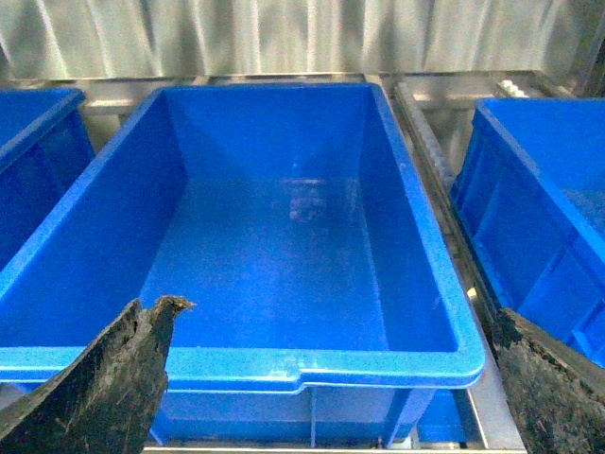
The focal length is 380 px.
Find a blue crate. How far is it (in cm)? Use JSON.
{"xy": [269, 203], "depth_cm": 65.9}
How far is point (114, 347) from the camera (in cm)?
7.8
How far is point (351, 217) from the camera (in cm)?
62.8
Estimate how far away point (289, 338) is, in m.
0.449
